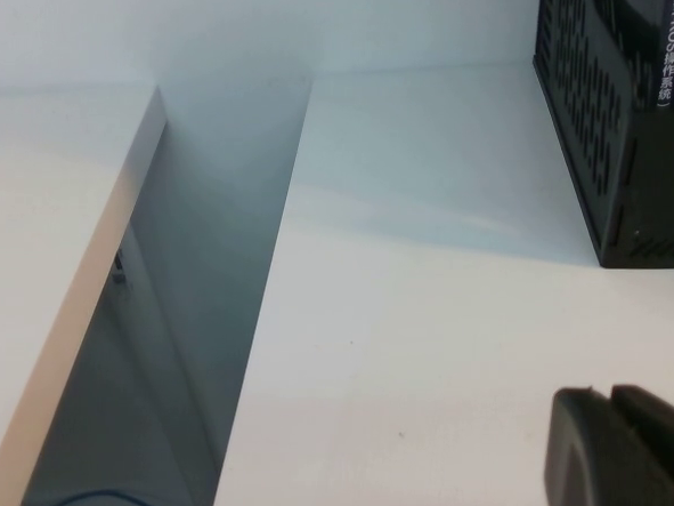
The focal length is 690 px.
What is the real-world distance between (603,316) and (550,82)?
232 millimetres

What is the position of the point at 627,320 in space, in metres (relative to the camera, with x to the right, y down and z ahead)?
(0.148, 0.034, 0.355)

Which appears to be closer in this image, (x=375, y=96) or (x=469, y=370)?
(x=469, y=370)

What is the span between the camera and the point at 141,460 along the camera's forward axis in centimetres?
92.6

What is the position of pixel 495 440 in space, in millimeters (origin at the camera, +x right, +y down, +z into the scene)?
(70, 82, 304)

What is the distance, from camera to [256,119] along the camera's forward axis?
623 mm

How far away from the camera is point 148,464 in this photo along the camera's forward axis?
931 millimetres

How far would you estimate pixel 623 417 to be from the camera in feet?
0.319

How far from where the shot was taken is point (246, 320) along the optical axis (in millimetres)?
786

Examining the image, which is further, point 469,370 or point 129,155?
point 129,155

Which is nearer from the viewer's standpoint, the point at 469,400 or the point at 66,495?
the point at 469,400

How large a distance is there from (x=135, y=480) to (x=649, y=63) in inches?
33.81

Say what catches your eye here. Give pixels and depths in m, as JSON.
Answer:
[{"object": "stand", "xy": [608, 126], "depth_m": 0.373}]

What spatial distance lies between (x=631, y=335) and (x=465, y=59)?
313mm

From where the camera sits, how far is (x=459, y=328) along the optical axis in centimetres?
35.9

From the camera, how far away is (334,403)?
326mm

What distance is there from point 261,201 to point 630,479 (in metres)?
0.613

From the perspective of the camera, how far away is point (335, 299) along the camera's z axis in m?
0.383
